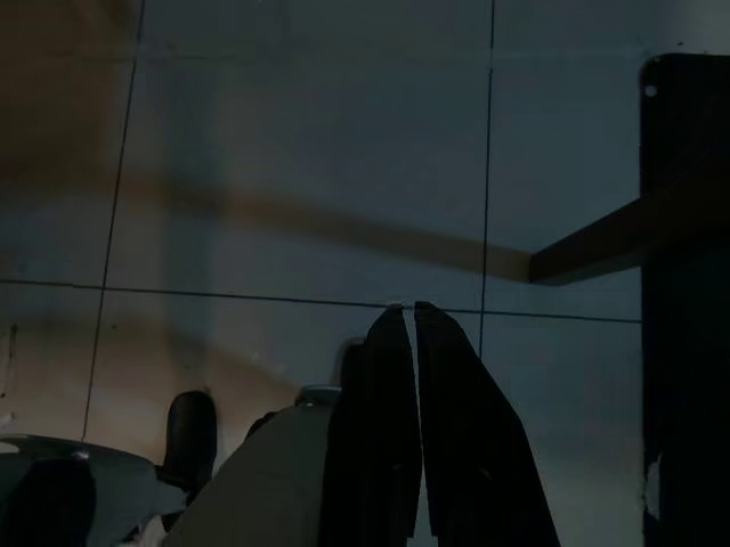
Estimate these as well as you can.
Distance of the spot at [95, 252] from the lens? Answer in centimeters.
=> About 71.0 cm from the camera.
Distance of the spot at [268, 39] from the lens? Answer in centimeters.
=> About 74.9 cm from the camera.
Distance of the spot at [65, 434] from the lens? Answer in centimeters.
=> About 66.9 cm from the camera.
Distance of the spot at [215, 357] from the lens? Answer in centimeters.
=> About 67.2 cm from the camera.
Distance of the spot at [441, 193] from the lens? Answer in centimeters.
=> About 69.2 cm from the camera.
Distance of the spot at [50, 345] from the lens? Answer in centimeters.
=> About 69.1 cm from the camera.
